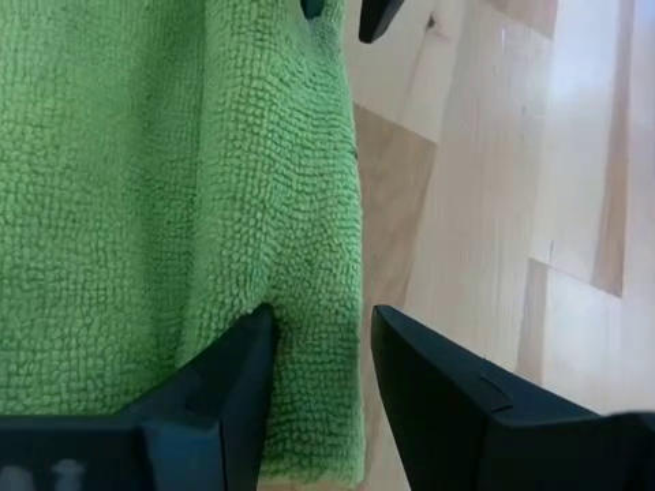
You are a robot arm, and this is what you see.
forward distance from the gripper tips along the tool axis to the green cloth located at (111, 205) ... 0.7 inches
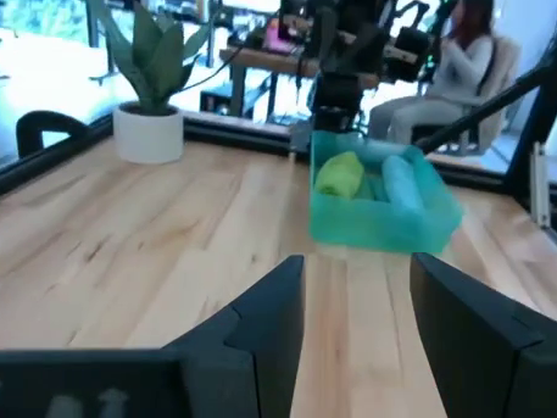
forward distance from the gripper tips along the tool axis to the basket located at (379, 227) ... 13.0 inches
